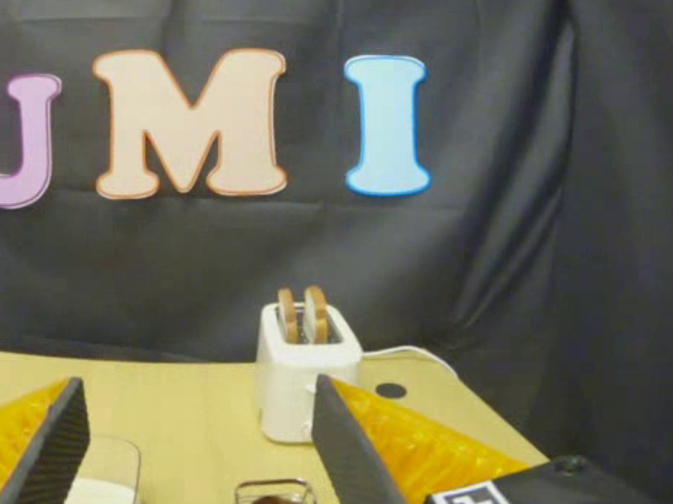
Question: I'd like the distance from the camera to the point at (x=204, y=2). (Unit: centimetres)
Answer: 74 cm.

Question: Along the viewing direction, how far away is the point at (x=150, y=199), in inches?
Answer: 32 in.

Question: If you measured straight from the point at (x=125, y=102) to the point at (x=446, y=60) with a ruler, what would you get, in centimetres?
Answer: 66 cm.

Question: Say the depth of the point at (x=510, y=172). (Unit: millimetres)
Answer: 959 mm.

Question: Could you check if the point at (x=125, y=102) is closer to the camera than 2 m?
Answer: Yes.

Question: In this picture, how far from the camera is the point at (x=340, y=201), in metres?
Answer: 0.90 m.

